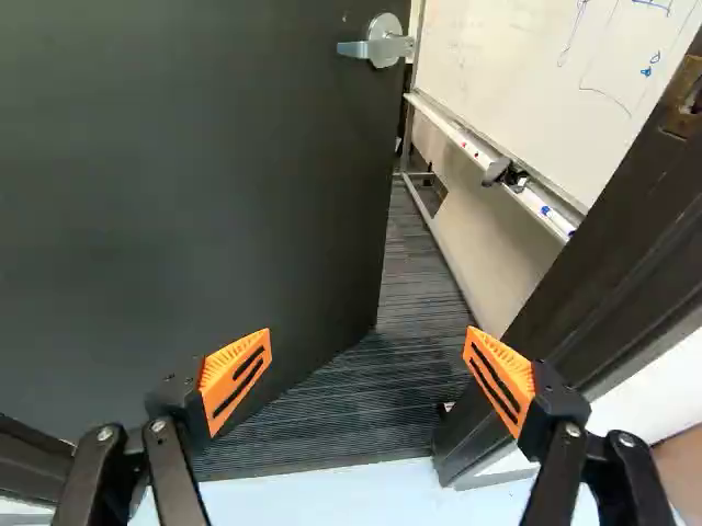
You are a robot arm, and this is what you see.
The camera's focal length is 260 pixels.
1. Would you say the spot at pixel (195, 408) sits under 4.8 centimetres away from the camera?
no
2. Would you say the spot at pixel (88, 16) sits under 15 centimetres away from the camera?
no
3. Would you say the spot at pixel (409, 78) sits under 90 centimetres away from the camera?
no
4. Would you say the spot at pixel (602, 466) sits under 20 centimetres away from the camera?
yes
